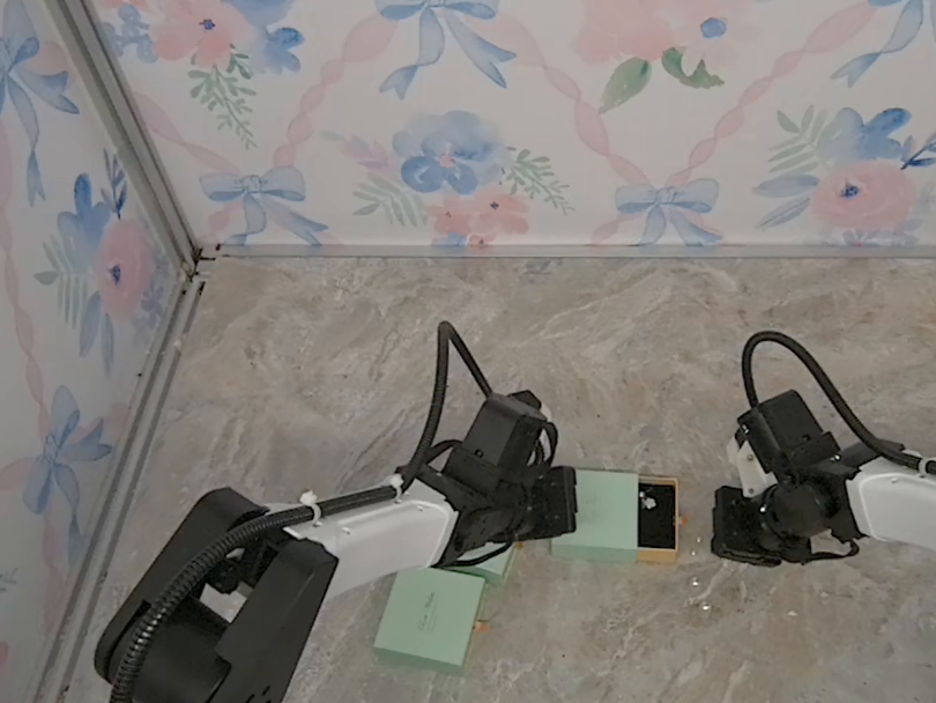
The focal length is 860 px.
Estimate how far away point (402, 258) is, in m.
1.229
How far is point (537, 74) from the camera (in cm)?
105.9
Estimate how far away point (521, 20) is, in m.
1.002
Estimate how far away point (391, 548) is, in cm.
60.3
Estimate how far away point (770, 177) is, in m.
1.180
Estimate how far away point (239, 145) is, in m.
1.128
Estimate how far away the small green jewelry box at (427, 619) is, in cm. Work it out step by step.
Actual span ≈ 9.9 cm
Endpoints: (378, 619), (476, 619)
Span in the image = 476 - 378 = 98 px
Distance = focal length · actual span / span in the image = 860 · 9.9 / 98 = 86.9 cm
